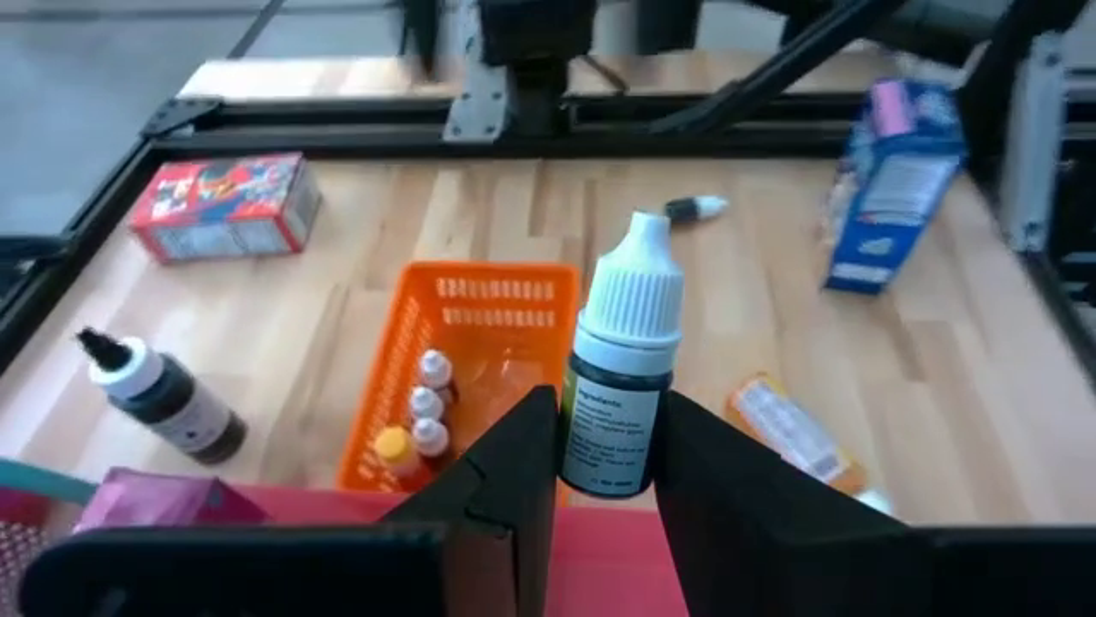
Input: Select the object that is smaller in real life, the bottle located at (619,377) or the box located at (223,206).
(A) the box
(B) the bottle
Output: B
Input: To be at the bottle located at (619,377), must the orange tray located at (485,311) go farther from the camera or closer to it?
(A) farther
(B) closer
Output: B
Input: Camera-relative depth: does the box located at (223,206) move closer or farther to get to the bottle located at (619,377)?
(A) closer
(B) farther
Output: A
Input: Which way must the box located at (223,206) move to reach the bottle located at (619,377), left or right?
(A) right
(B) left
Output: A
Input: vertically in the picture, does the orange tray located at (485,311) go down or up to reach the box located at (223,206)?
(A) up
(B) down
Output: A
